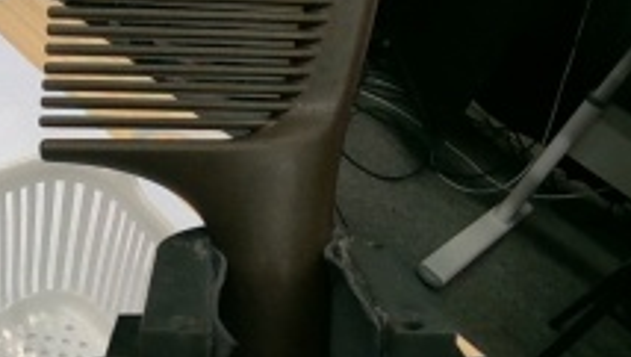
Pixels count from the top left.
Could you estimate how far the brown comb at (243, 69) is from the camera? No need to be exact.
Estimated at 0.1 m.

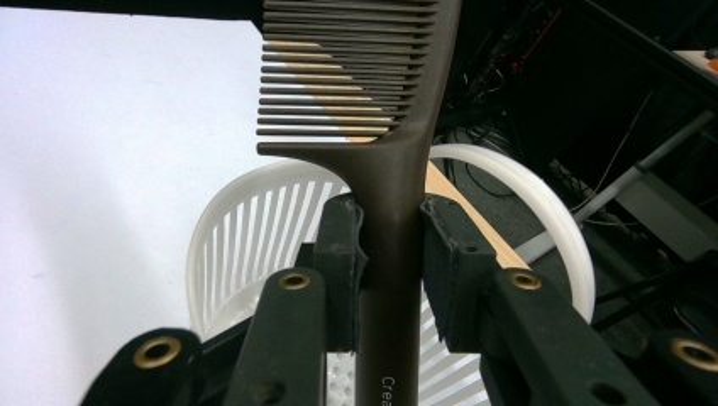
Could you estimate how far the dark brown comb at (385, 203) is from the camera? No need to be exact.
Estimated at 0.1 m.

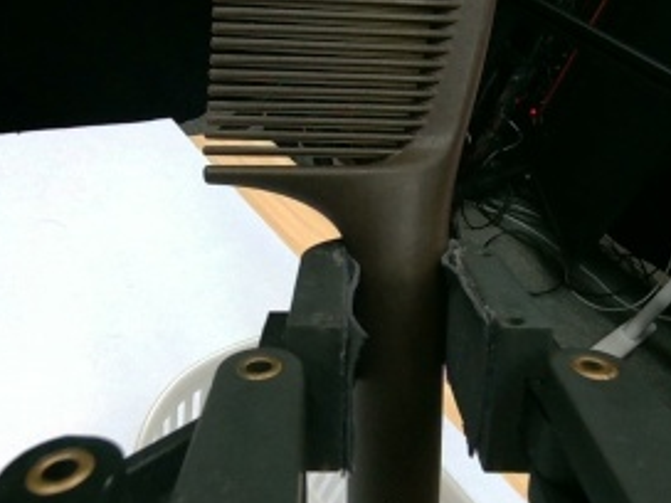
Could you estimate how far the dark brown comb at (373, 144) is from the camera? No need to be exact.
Estimated at 0.1 m.

